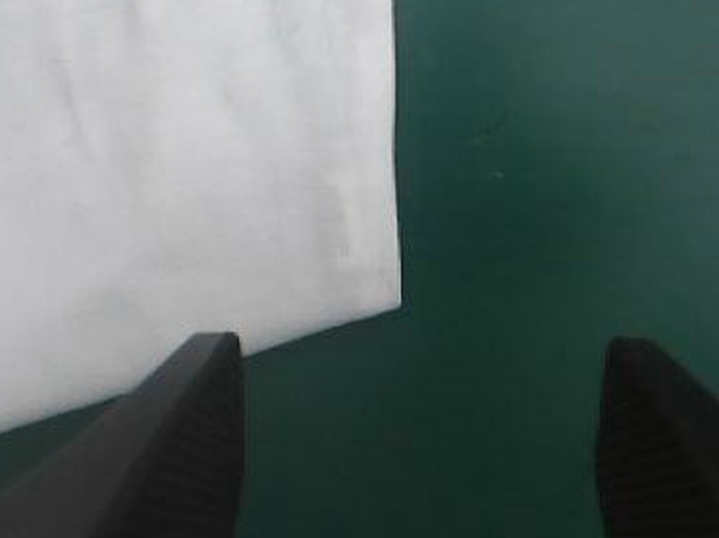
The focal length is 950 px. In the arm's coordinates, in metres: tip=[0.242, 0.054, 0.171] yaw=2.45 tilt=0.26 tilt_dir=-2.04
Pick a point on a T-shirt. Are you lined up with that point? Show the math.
T-shirt: pixel (87, 26)
Going straight down, the gripper lands at: (438, 257)
Error right in the image ≈ -0.076 m
Error up in the image ≈ 0.048 m
Image right, in the arm's axes = (cos(yaw), sin(yaw)) = (cos(2.45), sin(2.45)) = (-0.770, 0.638)
Image up, in the arm's axes = (-sin(yaw), cos(yaw)) = (-0.638, -0.770)
Move = error right × image right + error up × image up = -0.076 × (-0.770, 0.638) + 0.048 × (-0.638, -0.770) = (0.028, -0.085) m
New position = tip + move = (0.242, 0.054) + (0.028, -0.085) = (0.270, -0.031) m
Length of the move = √(0.028² + (-0.085)²) = 0.089 m
Lined up (within 0.02 m)? 0.089 ≥ 0.02, so no
